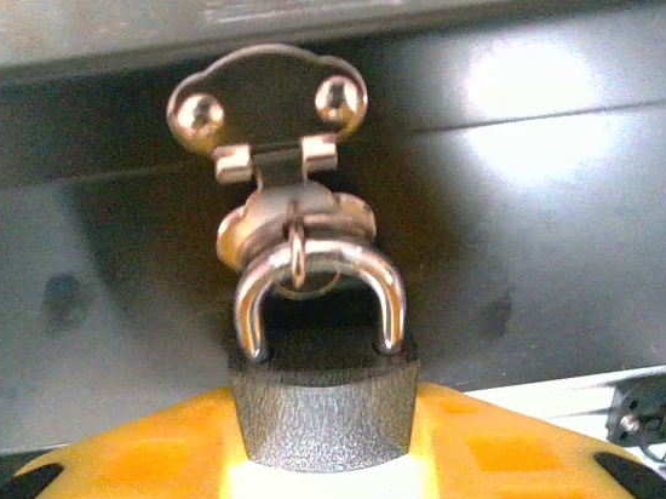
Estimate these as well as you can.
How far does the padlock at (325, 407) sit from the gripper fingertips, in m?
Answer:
0.026 m.
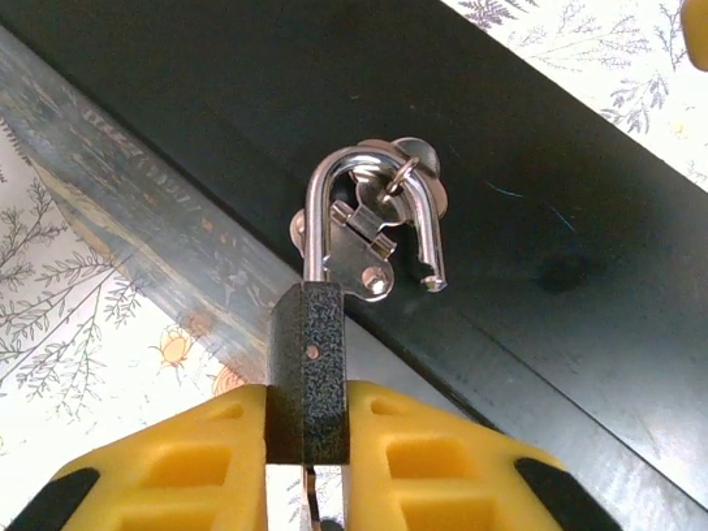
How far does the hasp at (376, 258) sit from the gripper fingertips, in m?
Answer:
0.032 m.
